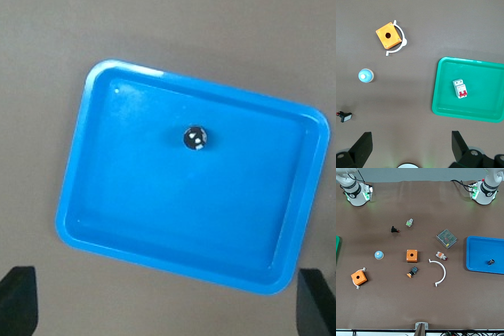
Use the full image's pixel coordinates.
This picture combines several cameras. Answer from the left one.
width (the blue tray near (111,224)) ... 0.333m
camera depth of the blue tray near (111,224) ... 0.628m
